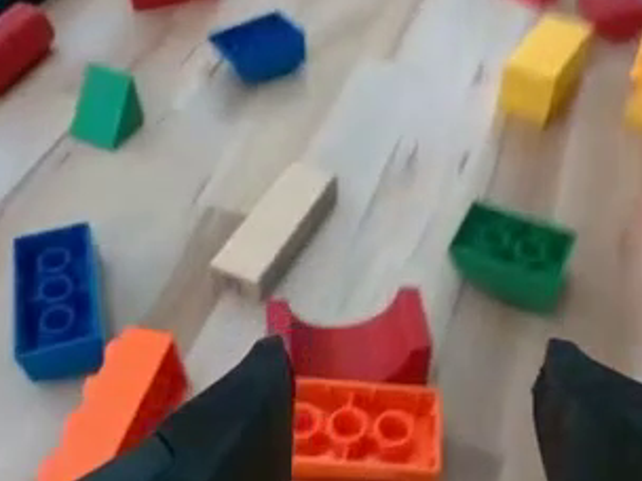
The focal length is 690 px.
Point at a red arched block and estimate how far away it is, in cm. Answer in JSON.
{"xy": [376, 349], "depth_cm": 26.6}
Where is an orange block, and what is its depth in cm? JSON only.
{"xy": [368, 422], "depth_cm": 24.5}
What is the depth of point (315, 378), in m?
0.256
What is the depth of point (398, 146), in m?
0.365
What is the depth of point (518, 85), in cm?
36.8
